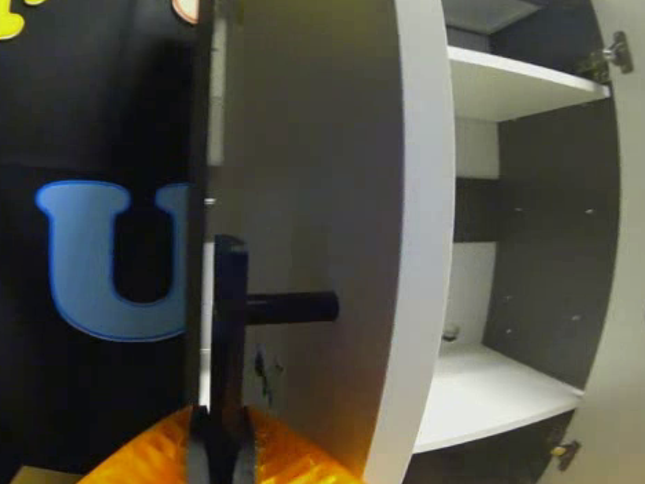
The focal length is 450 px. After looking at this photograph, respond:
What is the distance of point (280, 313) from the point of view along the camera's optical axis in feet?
0.39

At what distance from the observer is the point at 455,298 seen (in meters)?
0.75

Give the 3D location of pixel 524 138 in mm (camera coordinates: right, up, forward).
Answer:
(344, 180, 662)

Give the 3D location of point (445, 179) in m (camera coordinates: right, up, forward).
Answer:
(0.029, 0.015, 0.098)

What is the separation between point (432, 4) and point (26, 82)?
0.75 metres

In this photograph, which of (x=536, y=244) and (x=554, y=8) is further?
(x=536, y=244)

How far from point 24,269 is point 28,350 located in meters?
0.18

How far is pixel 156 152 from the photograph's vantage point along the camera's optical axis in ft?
2.24

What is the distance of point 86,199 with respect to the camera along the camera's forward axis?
647 millimetres

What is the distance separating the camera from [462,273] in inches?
29.53

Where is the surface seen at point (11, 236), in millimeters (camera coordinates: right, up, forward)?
(-513, 1, 604)

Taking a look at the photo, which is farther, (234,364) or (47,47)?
(47,47)

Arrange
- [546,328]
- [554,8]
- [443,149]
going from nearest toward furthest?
[443,149] → [554,8] → [546,328]

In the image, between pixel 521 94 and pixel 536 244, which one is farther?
pixel 536 244

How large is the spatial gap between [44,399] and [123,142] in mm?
567

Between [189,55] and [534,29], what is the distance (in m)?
0.59

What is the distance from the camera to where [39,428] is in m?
0.66

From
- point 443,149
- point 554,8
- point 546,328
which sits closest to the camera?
point 443,149

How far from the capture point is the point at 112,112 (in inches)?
25.29

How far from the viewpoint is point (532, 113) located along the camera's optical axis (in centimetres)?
62.7

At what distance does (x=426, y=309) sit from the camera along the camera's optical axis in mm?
101

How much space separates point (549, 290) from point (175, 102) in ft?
2.31

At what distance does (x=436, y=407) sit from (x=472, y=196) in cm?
39.4
